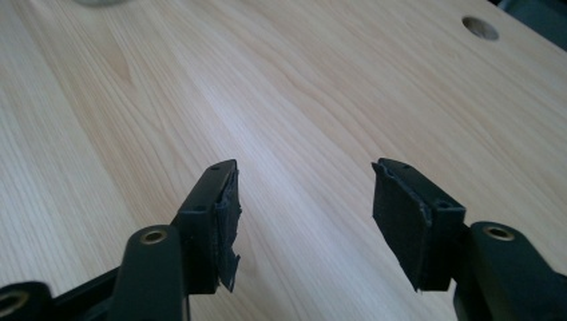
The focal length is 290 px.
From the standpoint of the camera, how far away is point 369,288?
161 millimetres

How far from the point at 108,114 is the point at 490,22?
0.46m

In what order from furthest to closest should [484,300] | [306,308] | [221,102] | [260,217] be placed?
[221,102], [260,217], [306,308], [484,300]

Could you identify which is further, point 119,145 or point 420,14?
point 420,14

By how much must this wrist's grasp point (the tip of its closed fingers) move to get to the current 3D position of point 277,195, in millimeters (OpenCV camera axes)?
(-12, 15, 67)

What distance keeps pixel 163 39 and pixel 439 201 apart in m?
0.24

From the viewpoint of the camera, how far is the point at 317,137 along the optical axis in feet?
0.69

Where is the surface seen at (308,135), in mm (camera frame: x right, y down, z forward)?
(18, -18, 210)

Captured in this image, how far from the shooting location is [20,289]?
0.180 ft

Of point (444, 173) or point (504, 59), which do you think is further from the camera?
point (504, 59)

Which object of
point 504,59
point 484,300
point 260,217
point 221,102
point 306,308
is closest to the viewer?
point 484,300

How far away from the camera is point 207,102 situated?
8.16 inches

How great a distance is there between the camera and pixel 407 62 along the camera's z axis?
0.29 metres

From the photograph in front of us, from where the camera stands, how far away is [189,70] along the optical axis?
220mm

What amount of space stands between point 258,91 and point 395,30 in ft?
0.63

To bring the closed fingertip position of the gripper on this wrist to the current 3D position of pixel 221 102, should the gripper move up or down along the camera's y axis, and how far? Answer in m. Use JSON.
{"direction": "up", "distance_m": 0.048}

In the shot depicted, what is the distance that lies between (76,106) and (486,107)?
340 millimetres

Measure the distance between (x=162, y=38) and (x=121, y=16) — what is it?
4.1 centimetres

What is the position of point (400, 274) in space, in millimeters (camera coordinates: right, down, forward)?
(69, 67, 169)

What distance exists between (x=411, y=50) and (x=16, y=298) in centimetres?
34.0

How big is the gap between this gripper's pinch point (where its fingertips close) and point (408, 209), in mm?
43

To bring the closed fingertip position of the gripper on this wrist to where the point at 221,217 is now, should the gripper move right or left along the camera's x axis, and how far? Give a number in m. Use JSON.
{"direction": "left", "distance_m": 0.025}

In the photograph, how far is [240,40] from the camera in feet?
0.83

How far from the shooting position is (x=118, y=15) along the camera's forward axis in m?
0.24

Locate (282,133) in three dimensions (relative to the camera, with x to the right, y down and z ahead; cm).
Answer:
(0.0, -1.9, 20.7)

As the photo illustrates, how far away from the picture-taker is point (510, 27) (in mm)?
385
